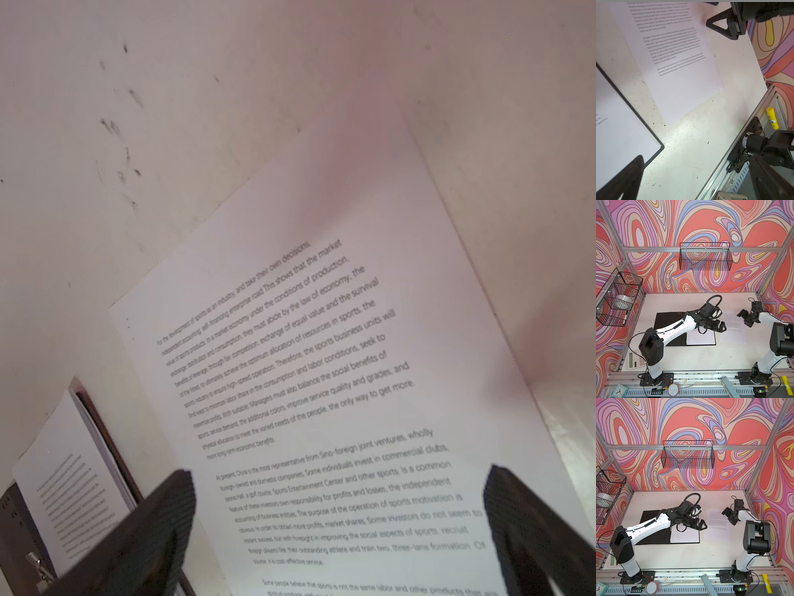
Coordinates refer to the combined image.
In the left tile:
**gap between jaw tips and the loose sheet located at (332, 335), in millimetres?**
Right now, the loose sheet located at (332, 335) is 59 millimetres from the gripper tips.

